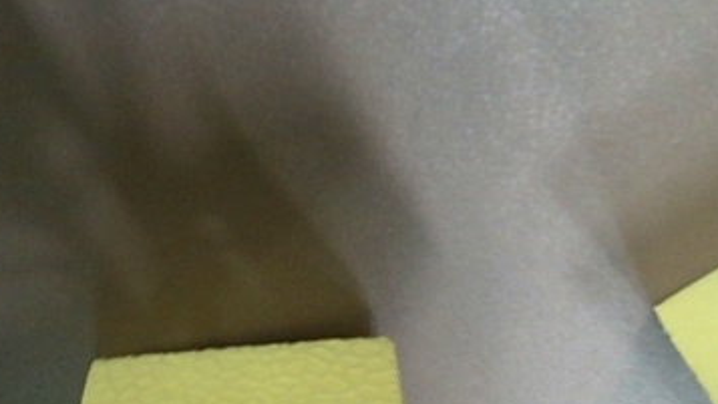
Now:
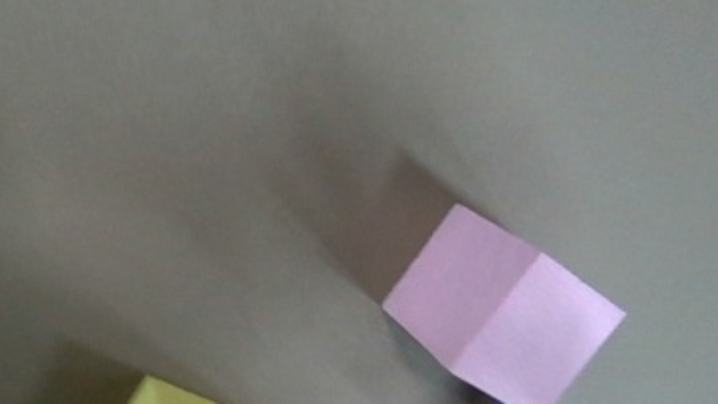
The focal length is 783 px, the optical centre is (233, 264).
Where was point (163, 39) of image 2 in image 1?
out of view
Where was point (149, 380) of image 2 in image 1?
out of view
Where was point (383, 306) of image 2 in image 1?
out of view
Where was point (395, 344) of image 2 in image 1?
out of view
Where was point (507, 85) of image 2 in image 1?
out of view
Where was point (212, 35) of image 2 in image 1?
out of view
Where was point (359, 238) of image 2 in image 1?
out of view
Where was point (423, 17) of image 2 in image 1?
out of view
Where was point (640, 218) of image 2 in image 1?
out of view
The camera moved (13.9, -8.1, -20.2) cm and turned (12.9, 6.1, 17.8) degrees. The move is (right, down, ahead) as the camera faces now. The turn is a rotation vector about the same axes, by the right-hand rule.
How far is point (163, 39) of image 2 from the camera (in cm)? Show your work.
Same point in image 1: out of view, so can't triangulate
Depth by eye ≈ 29.0 cm
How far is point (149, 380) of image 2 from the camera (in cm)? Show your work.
Same point in image 1: out of view, so can't triangulate
Depth by eye ≈ 34.1 cm
